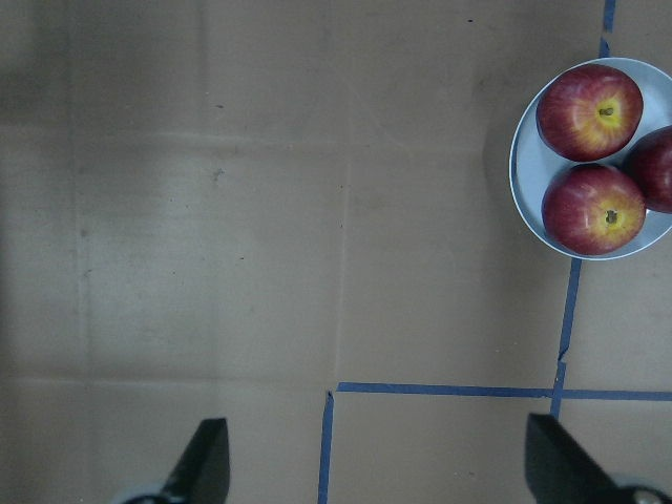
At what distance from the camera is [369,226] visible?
0.465 meters

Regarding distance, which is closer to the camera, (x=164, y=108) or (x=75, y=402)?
(x=164, y=108)

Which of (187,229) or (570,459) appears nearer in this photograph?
(570,459)

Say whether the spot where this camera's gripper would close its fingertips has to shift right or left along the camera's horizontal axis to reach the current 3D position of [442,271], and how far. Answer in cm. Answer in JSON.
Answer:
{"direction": "right", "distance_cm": 8.7}

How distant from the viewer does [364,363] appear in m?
0.488

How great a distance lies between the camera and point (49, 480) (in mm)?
497

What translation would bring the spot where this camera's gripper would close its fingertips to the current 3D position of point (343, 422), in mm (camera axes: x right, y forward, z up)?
(-9, 339, -119)

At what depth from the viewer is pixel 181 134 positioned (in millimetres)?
442

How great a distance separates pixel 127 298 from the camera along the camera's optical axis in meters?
0.466

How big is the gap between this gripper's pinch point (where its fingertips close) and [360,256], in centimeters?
31.4

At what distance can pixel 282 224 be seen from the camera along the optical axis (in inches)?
18.14

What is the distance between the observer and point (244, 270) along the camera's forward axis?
467mm

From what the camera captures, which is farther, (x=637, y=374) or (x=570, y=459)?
(x=637, y=374)

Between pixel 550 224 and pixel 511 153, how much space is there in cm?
7.3

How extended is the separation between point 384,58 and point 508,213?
0.187 m

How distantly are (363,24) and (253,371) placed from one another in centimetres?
34.4

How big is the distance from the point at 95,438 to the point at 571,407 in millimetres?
492

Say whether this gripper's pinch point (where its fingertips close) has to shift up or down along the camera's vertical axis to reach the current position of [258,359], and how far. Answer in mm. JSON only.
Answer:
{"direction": "down", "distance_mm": 50}

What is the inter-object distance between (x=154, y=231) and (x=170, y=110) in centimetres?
11.2

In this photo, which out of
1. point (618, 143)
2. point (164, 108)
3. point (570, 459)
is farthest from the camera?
point (164, 108)

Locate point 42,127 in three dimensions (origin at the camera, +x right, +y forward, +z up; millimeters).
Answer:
(-270, 435, 109)

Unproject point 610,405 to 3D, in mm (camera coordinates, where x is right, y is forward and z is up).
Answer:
(282, 508, -165)

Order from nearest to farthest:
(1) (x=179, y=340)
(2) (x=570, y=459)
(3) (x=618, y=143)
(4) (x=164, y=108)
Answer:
(2) (x=570, y=459), (3) (x=618, y=143), (4) (x=164, y=108), (1) (x=179, y=340)

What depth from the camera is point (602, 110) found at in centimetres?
38.5

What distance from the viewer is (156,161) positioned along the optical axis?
1.461ft

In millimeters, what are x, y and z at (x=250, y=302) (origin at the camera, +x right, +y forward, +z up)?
(-90, 473, -53)

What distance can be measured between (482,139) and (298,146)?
17.2 cm
